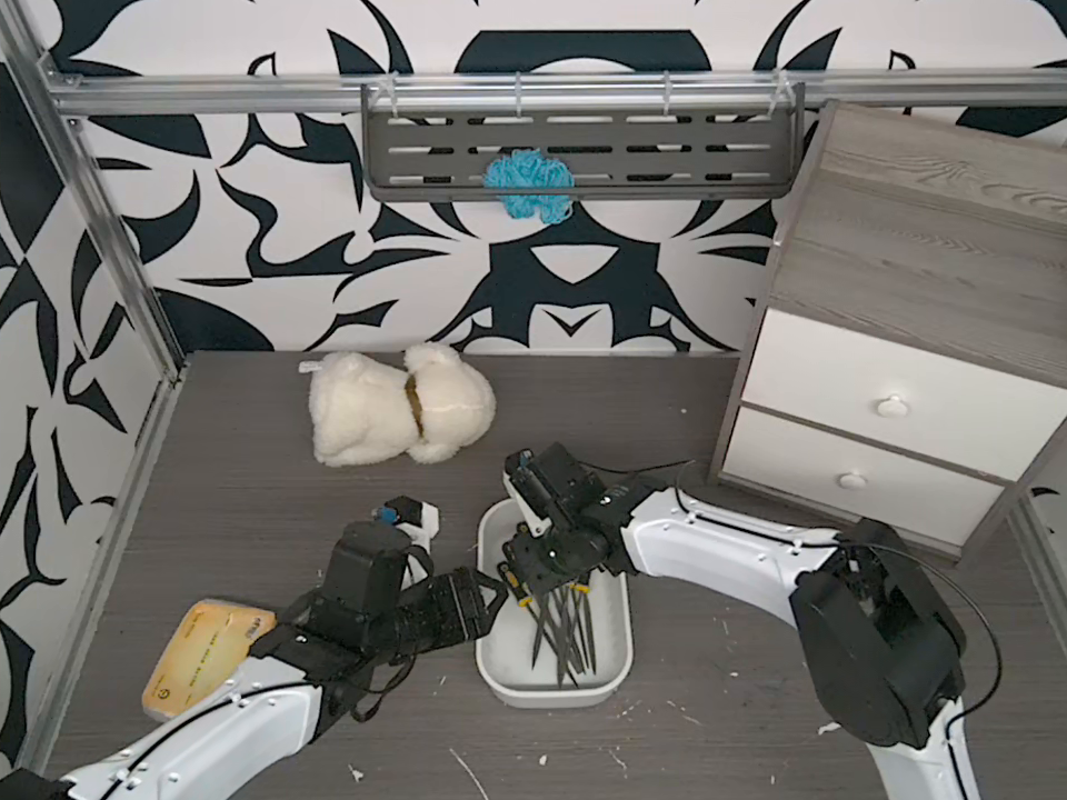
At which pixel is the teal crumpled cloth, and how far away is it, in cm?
(519, 168), 92.3 cm
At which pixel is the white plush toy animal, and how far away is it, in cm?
(364, 410), 101.0 cm
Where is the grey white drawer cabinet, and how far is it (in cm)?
(935, 311), 83.2 cm
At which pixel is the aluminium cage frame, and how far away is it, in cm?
(65, 93), 92.6 cm
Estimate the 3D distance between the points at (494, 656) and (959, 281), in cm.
62.9
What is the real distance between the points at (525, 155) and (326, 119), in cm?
24.9
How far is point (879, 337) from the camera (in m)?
0.82
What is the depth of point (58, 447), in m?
0.99
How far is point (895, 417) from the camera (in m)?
0.86
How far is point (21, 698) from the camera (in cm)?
92.2
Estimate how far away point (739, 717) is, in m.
0.90
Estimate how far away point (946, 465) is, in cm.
90.6
